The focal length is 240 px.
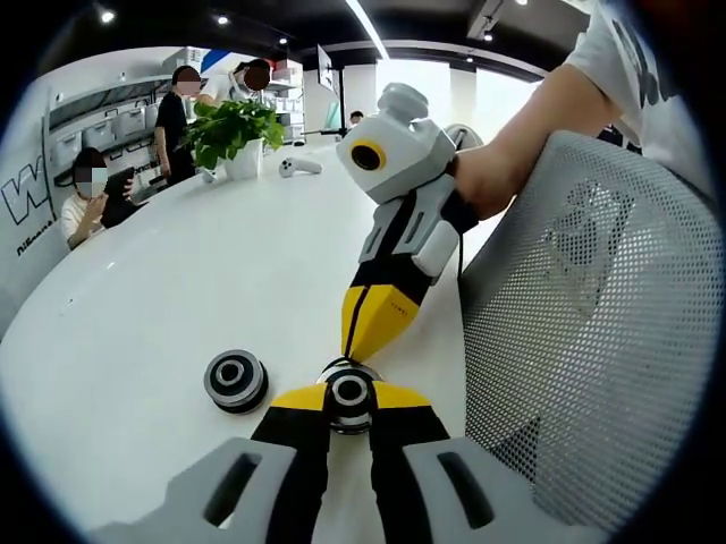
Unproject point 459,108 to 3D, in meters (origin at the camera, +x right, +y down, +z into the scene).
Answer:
(2.068, -3.540, 3.787)

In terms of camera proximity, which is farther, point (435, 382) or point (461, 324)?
point (461, 324)

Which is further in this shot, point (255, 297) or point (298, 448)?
point (255, 297)

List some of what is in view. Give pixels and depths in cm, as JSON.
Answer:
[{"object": "metal wheel", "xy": [348, 390], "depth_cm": 12.4}]

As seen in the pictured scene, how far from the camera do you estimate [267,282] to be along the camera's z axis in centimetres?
23.4

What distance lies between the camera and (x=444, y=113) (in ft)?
12.939

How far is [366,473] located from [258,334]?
0.132m

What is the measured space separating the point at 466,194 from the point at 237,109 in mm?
738

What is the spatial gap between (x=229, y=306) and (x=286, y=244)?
12.1cm

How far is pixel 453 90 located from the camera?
3.596m

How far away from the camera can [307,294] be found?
0.719ft

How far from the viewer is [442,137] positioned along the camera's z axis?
0.146 metres

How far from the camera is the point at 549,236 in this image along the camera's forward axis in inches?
5.89

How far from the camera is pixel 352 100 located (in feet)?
13.615

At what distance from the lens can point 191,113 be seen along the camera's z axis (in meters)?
1.527

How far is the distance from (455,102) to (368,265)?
5.466 metres

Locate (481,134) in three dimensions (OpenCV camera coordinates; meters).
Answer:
(2.545, -3.027, 3.947)

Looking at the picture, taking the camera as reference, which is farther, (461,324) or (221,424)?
(461,324)
